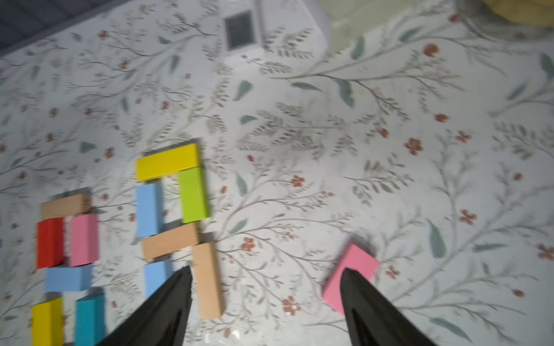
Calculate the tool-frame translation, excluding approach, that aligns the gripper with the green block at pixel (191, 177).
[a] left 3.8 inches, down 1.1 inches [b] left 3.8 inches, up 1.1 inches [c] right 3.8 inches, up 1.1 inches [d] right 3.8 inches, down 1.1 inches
a
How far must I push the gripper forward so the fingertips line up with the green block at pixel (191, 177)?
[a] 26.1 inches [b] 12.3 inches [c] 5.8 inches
c
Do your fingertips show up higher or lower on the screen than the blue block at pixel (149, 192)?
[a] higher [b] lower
b
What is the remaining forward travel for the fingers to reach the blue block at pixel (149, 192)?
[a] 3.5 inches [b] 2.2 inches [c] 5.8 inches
c
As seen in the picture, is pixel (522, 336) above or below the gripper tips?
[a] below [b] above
a
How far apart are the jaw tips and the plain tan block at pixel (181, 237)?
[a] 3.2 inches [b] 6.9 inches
b
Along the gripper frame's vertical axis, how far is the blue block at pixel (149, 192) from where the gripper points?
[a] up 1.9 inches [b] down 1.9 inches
b
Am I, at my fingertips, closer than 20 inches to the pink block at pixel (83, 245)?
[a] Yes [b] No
a
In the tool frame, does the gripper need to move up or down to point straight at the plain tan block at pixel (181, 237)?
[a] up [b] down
b
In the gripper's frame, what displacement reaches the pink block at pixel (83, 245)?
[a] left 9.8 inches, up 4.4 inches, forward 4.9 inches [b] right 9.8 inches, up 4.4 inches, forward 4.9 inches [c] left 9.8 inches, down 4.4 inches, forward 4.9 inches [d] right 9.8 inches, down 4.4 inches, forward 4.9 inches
c
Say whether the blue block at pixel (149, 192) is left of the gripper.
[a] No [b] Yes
b
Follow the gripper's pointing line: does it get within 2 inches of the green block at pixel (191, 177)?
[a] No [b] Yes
a
